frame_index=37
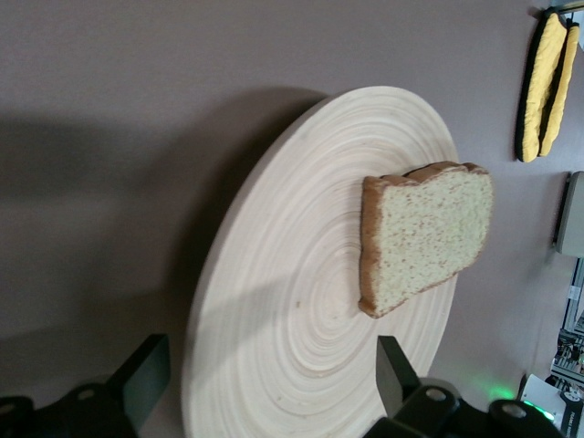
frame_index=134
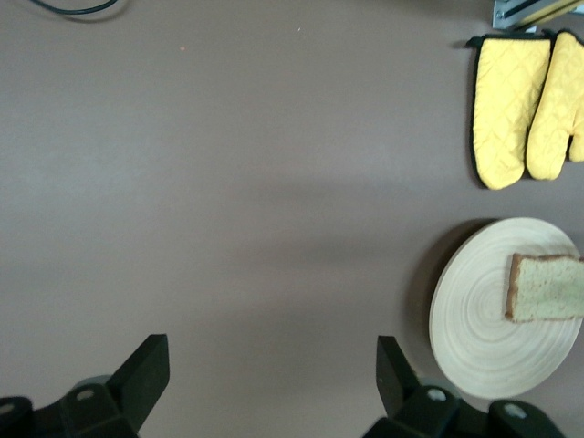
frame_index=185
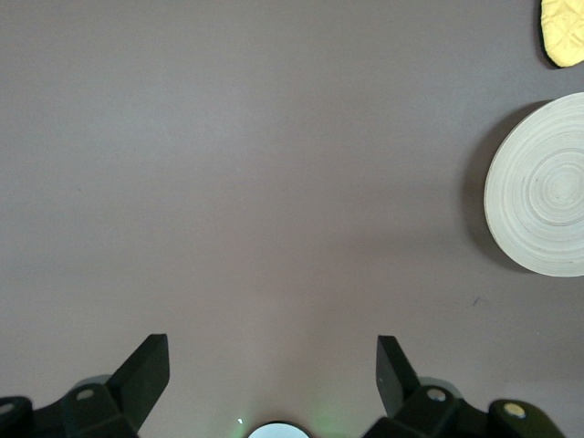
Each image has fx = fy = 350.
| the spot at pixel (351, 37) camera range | 22.3in |
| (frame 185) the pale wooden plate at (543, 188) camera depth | 23.5in |
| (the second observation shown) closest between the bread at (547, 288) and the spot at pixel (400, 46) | The spot at pixel (400, 46) |
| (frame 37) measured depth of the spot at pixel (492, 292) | 25.2in |
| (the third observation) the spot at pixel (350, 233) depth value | 24.8in |
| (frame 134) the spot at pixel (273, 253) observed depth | 19.7in |
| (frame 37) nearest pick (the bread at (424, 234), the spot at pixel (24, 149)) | The spot at pixel (24, 149) |
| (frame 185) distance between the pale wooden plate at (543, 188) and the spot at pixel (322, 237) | 15.1in |
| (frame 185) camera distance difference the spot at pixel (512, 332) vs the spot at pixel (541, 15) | 4.7in |
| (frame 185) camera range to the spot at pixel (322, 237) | 24.9in |
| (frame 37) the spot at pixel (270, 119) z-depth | 8.5in |
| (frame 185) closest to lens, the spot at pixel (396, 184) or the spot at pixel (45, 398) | The spot at pixel (396, 184) |
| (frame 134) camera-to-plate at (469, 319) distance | 22.7in |
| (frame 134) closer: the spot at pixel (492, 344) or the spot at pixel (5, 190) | The spot at pixel (5, 190) |
